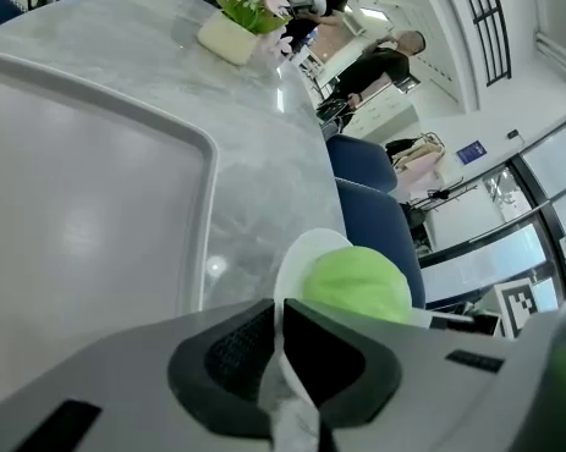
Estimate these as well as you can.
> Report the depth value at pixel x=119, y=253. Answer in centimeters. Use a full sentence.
The distance from the camera to pixel x=119, y=253 is 9.7 centimeters.
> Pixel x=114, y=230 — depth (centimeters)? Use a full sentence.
In camera coordinates, pixel x=114, y=230 has a depth of 9.8 centimeters.
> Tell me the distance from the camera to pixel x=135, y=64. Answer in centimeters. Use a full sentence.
Pixel x=135, y=64 is at a depth of 14.3 centimeters.
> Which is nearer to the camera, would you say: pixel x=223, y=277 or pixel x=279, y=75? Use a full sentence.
Between pixel x=223, y=277 and pixel x=279, y=75, the one closer to the camera is pixel x=223, y=277.
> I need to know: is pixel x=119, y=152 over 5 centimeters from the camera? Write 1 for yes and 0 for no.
1
